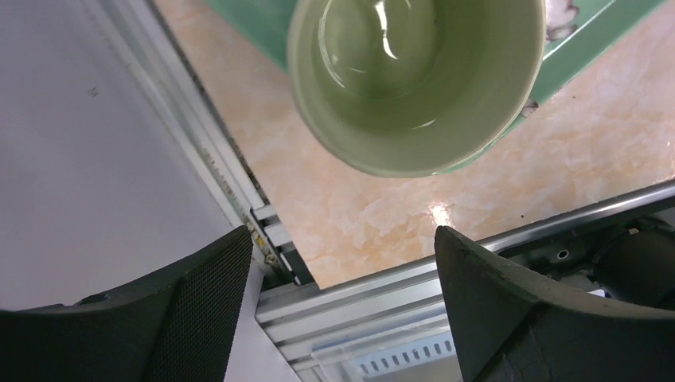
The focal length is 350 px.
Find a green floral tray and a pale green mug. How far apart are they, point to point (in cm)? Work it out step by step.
Green floral tray: pixel (587, 23), depth: about 19.5 cm
Pale green mug: pixel (413, 71), depth: about 20.1 cm
Gap in the image plane: about 10.2 cm
Depth gap = 20.1 - 19.5 = 0.6 cm
Straight-line distance = sqrt(gap in the image plane^2 + depth gap^2) = sqrt(10.2^2 + 0.6^2) = 10.2 cm
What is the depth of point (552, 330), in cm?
6.5
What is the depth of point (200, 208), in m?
0.272
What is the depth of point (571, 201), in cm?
26.2
